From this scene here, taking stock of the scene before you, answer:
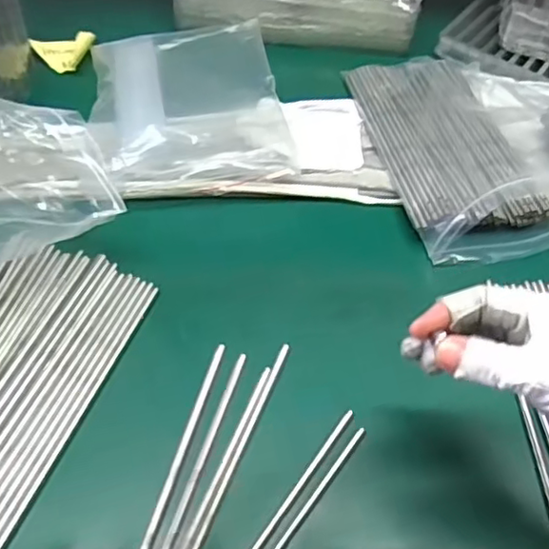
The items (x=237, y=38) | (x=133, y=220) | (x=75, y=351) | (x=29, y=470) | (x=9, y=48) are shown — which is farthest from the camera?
(x=237, y=38)

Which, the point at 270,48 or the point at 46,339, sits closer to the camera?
the point at 46,339

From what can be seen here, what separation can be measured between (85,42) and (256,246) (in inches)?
12.78

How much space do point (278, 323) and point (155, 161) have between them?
186mm

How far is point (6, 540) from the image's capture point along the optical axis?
15.28 inches

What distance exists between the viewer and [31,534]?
392 millimetres

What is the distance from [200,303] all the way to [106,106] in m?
0.24

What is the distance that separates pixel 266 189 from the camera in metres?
0.57

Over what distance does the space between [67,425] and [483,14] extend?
2.109 ft

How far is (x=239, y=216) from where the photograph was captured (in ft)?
1.88

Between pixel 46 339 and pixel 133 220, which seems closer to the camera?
pixel 46 339

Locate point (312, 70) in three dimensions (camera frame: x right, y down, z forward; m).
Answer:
(0.047, -0.249, 0.765)

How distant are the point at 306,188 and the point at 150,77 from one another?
0.20 metres

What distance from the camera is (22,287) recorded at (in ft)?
1.64

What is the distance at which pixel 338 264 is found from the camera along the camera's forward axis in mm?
543

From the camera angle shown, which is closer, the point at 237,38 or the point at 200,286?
the point at 200,286

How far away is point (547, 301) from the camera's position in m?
0.32

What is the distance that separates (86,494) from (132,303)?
5.71 inches

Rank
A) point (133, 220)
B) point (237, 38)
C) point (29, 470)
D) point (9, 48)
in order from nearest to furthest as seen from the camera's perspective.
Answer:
point (29, 470), point (133, 220), point (9, 48), point (237, 38)

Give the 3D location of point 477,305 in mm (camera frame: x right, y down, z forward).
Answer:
(105, 16, 326)

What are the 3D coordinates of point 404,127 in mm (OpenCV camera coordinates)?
(130, -147, 622)

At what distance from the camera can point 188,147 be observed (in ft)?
1.86

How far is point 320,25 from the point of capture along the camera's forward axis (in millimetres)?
724
